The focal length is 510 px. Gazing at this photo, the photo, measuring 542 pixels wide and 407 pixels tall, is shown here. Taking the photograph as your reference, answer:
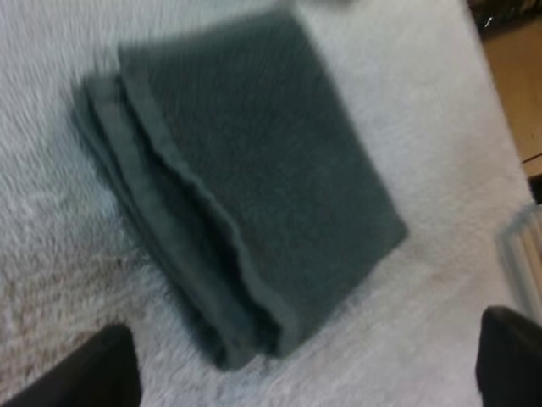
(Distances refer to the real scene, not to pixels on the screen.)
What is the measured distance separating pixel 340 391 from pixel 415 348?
0.240 feet

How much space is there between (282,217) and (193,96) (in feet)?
0.249

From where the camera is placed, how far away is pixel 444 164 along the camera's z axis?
389 mm

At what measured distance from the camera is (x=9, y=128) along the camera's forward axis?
195 millimetres

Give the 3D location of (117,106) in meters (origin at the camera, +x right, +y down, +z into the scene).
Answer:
(-0.071, -0.046, 0.223)

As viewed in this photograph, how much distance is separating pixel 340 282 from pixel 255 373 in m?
0.076

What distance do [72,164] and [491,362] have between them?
0.565 ft

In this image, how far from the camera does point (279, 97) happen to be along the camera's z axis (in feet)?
0.933

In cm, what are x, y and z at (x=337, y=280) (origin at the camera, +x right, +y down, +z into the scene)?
(3.1, 3.8, 29.0)

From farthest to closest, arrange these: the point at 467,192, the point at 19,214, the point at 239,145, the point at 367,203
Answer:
the point at 467,192 → the point at 367,203 → the point at 239,145 → the point at 19,214

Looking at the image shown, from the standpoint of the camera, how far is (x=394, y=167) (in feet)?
1.141

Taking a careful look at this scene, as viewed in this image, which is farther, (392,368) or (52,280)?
(392,368)

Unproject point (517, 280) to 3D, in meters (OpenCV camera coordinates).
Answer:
(0.197, 0.056, 0.434)

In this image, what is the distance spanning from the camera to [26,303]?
186mm

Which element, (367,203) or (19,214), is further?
(367,203)

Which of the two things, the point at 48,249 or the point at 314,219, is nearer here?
the point at 48,249

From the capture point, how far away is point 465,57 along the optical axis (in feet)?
1.443

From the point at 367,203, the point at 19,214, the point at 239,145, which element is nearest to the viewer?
the point at 19,214

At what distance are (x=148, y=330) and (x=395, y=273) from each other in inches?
6.77

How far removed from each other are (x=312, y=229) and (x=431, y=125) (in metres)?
0.159

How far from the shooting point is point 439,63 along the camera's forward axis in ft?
1.350

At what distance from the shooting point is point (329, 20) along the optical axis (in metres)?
0.329

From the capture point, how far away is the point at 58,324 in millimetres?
191
